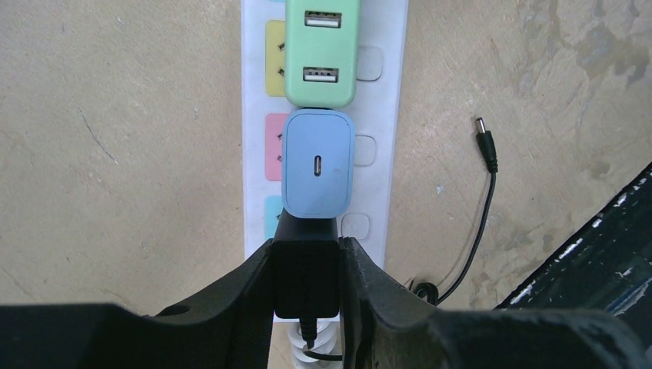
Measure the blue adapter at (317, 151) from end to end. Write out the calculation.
Real size: about 4.5 cm
Opposite edges: (316, 217), (319, 109)
Size in pixels = sqrt((319 - 316)^2 + (217 - 109)^2) = 108 px
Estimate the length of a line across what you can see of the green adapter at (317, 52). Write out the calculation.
Real size: about 2.8 cm
Opposite edges: (285, 52), (356, 54)
Size in pixels = sqrt((356 - 285)^2 + (54 - 52)^2) = 71 px
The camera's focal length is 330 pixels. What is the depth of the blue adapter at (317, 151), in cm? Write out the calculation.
Distance = focal length * real size / size in pixels = 330 * 4.5 / 108 = 13.8 cm
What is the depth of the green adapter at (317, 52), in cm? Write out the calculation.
Distance = focal length * real size / size in pixels = 330 * 2.8 / 71 = 13.0 cm
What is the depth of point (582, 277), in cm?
23.2
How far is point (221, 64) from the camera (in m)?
0.181
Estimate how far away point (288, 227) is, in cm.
14.3
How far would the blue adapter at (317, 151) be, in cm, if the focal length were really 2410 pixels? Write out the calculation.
Distance = focal length * real size / size in pixels = 2410 * 4.5 / 108 = 100.4 cm
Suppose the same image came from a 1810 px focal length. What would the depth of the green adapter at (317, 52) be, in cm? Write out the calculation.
Distance = focal length * real size / size in pixels = 1810 * 2.8 / 71 = 71.4 cm
